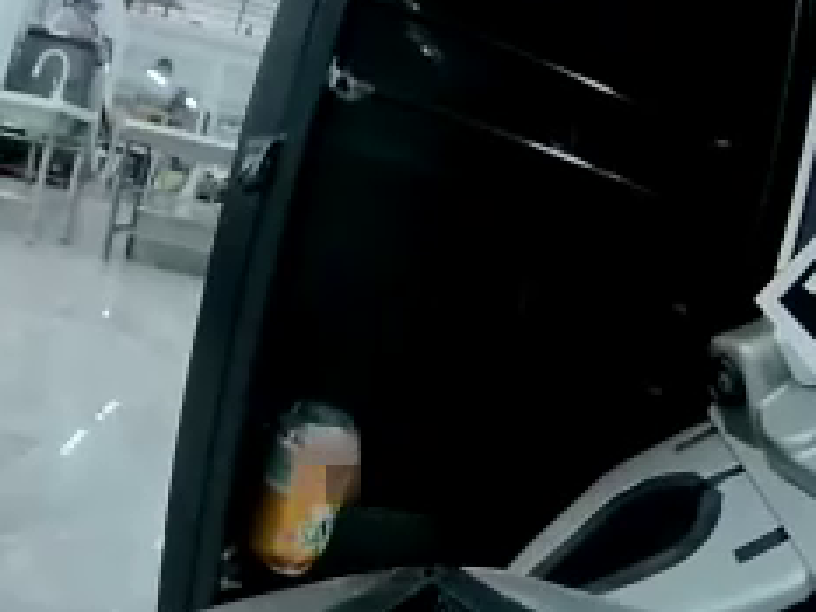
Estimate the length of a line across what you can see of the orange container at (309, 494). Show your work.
Actual span ≈ 6.0 cm
Opposite edges: (265, 478), (349, 503)
Apparent span = √((349 − 265)² + (503 − 478)²) = 88 px
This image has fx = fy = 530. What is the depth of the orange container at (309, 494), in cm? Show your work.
Distance from the camera = focal length × actual span ÷ apparent span = 530 × 6.0 ÷ 88 = 36.1 cm
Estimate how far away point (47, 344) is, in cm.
129.4
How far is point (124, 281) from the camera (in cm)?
234.1
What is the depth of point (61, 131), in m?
2.697
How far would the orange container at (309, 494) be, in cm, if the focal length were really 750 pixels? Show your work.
Distance from the camera = focal length × actual span ÷ apparent span = 750 × 6.0 ÷ 88 = 51.1 cm
